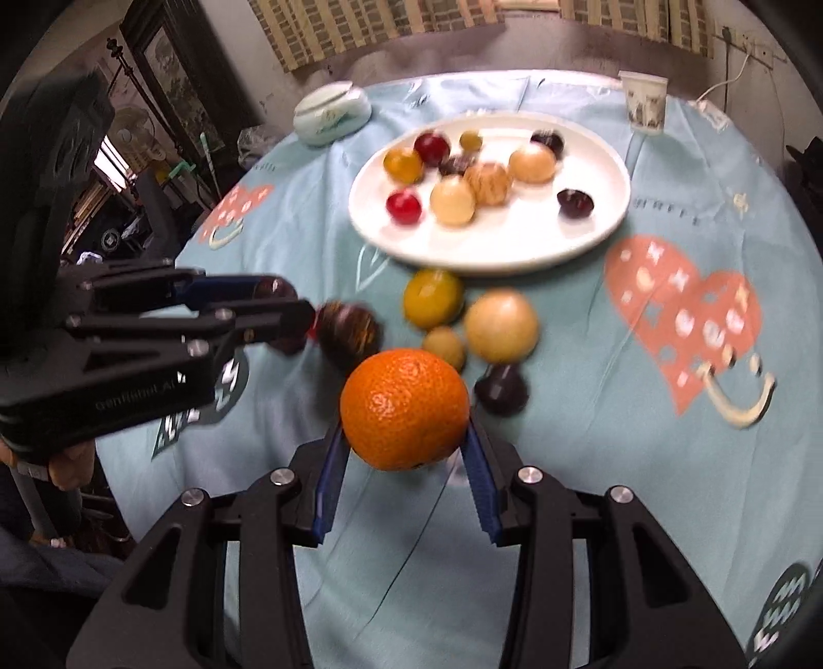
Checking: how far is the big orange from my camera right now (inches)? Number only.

3.8

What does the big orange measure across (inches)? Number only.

1.7

